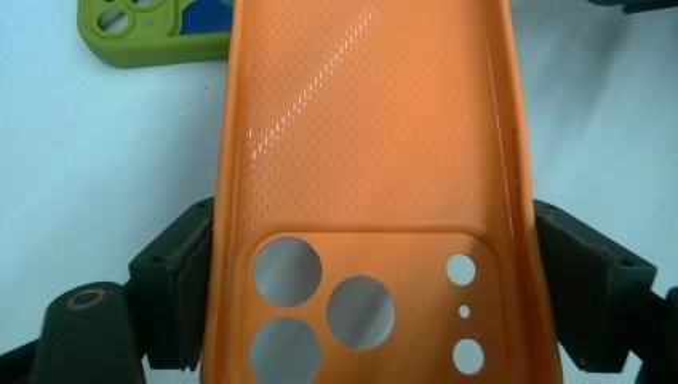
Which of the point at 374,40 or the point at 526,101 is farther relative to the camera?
the point at 526,101

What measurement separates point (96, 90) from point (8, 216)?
0.062m

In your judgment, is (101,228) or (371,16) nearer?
(371,16)

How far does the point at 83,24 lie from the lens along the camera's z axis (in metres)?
0.145

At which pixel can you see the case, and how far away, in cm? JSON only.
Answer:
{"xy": [368, 120], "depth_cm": 8.6}

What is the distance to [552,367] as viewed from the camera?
2.74 inches

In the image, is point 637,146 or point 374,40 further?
point 637,146

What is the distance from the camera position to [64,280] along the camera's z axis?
0.134 meters

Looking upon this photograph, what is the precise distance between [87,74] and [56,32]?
0.085 ft

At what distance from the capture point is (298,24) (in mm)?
91

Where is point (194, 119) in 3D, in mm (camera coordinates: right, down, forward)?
(-64, -32, 153)

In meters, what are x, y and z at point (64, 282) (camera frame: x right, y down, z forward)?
(-0.107, 0.035, 0.134)

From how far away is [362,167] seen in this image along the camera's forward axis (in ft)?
0.274

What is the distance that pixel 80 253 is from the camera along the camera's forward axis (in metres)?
0.137

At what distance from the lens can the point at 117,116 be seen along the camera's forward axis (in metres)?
0.150

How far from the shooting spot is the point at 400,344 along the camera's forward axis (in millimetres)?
75

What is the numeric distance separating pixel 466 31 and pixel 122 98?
14.3 centimetres

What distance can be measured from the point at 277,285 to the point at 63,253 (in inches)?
3.37
